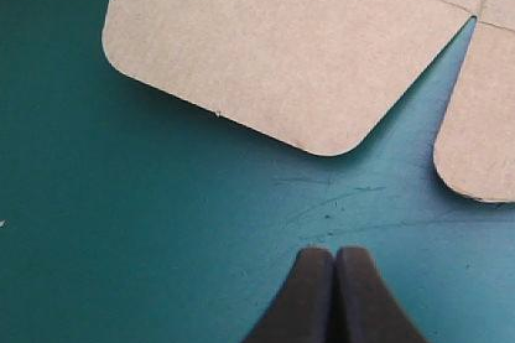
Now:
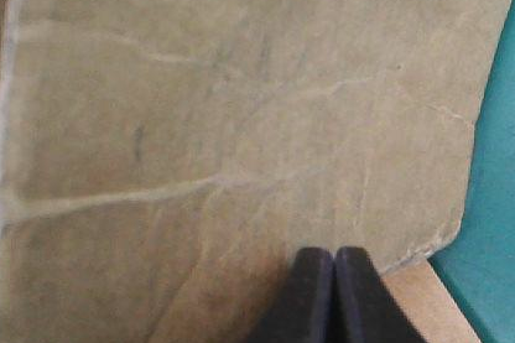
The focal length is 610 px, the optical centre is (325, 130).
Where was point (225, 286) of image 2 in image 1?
out of view
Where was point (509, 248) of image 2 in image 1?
out of view
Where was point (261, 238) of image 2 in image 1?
out of view
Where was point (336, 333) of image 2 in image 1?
on the gripper
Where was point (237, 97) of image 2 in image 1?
out of view
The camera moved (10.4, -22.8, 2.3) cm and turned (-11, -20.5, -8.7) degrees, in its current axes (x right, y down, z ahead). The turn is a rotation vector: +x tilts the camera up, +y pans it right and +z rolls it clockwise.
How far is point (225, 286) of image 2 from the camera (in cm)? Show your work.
Same point in image 1: out of view, so can't triangulate
Estimated depth: about 11.0 cm
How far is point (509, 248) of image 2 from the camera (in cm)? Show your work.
Same point in image 1: out of view, so can't triangulate
Estimated depth: about 22.2 cm
